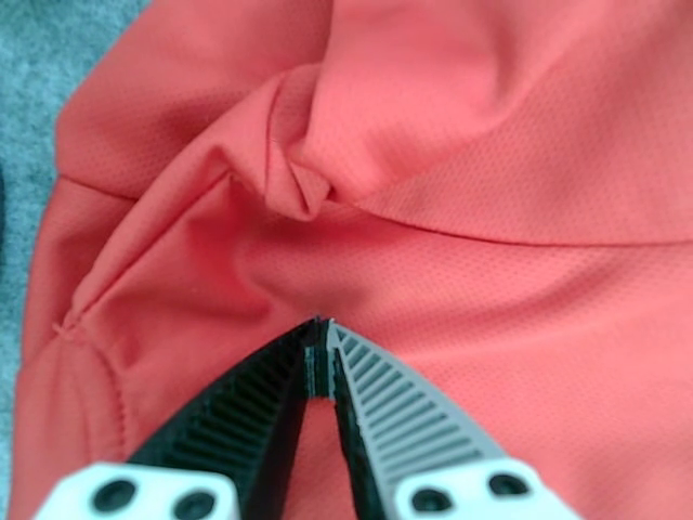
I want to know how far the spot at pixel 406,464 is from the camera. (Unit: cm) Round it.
8 centimetres
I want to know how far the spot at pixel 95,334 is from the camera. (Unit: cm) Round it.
13 centimetres
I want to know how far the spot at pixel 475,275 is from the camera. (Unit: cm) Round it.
12 centimetres
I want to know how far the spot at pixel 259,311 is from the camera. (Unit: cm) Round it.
13 centimetres
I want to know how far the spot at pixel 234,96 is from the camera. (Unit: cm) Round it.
12 centimetres
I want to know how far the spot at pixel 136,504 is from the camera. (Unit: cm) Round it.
7 centimetres
